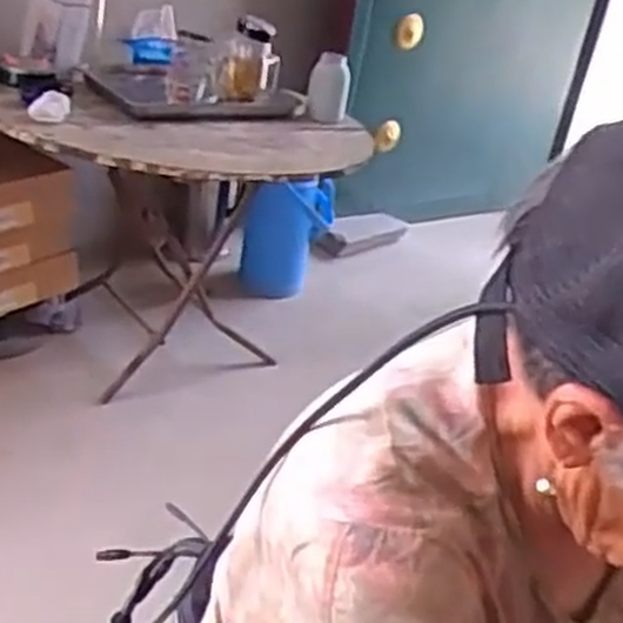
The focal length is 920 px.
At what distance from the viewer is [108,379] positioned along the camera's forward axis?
1.73 m

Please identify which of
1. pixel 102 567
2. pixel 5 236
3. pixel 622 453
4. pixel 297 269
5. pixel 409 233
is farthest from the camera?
pixel 409 233

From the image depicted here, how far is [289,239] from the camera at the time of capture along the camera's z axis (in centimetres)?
210.4

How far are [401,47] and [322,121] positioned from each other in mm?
651

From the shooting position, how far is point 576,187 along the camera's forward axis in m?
0.41

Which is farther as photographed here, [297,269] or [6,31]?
[297,269]

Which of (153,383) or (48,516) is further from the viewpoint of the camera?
(153,383)

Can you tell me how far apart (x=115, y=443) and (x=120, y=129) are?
0.55 metres

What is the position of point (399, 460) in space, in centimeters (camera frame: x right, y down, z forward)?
(4.5, 7.7, 48.2)

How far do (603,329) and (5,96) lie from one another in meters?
1.46

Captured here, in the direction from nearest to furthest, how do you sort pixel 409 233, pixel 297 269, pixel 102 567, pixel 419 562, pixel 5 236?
1. pixel 419 562
2. pixel 102 567
3. pixel 5 236
4. pixel 297 269
5. pixel 409 233

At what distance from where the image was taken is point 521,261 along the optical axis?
43.5cm

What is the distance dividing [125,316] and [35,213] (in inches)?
15.04

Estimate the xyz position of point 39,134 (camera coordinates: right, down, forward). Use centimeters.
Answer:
(-44.7, -29.1, 147.6)

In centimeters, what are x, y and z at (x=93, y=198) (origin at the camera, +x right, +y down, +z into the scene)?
(-53.7, -27.9, 222.1)

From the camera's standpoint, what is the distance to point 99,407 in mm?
1668

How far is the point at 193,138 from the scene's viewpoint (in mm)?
1636

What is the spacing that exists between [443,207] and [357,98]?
448mm

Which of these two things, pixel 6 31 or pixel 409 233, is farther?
pixel 409 233

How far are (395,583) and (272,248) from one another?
1.67 metres

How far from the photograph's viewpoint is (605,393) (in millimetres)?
385

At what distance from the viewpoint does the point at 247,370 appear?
183.5 cm

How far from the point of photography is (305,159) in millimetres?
1559
